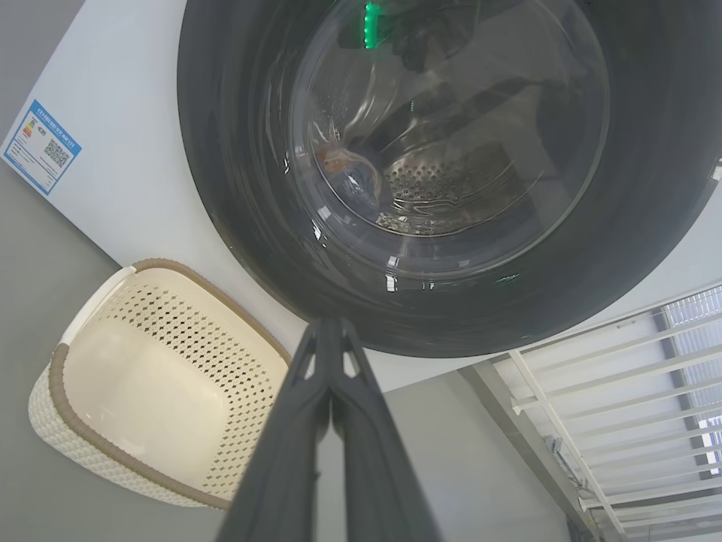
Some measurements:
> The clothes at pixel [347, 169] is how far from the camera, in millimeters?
395 millimeters.
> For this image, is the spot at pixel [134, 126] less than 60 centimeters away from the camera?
Yes.
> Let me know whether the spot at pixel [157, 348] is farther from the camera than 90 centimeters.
No.
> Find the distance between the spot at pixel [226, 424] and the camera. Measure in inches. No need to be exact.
21 inches.
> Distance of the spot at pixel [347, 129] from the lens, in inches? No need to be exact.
15 inches.
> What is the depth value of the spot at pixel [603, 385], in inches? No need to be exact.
58 inches.
